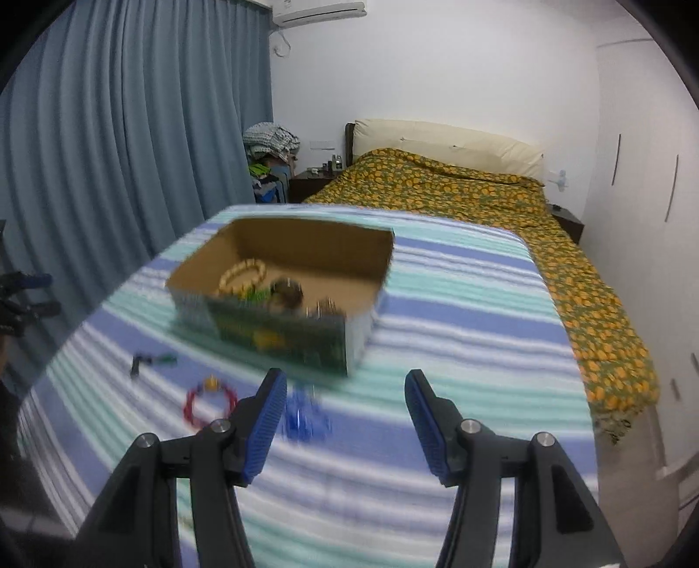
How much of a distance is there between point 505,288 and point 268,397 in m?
0.45

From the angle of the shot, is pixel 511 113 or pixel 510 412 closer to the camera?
pixel 510 412

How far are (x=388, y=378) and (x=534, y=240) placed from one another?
1.43m

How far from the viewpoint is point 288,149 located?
214.8cm

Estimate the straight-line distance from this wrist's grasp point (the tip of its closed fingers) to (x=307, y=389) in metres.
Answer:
0.17

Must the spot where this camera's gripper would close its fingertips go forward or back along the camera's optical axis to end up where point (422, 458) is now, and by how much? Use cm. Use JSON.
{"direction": "forward", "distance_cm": 8.7}

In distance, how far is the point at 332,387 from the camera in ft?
0.94

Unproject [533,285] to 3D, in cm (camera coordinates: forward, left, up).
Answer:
(41.5, -35.7, 3.2)

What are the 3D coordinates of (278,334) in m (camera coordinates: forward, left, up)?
(0.290, 0.073, -0.035)

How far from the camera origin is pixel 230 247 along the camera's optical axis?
1.485ft

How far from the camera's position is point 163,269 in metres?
0.51

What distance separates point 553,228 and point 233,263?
1826 mm

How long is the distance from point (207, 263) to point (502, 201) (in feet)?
6.25

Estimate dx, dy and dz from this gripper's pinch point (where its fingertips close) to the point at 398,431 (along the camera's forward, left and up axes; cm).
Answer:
(11.2, -5.2, -9.2)

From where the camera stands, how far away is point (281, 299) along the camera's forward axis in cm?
38.6

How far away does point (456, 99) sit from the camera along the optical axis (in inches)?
63.18

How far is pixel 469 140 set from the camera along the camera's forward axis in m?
1.70

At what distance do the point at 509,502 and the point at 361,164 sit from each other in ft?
7.06

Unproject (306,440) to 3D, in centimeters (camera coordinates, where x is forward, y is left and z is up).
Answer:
(23.9, 3.7, -13.6)

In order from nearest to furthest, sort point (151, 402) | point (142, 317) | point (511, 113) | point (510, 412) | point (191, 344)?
point (510, 412), point (151, 402), point (191, 344), point (142, 317), point (511, 113)

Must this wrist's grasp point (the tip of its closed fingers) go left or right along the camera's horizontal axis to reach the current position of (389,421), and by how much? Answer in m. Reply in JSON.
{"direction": "right", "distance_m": 0.045}

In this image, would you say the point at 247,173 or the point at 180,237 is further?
the point at 247,173

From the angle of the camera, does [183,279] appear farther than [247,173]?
No

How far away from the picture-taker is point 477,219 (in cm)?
140.4

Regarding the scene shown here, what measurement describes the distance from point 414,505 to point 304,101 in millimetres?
2781

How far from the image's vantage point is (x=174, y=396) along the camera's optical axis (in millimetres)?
272

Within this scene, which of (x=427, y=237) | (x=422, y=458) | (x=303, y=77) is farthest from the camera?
(x=303, y=77)
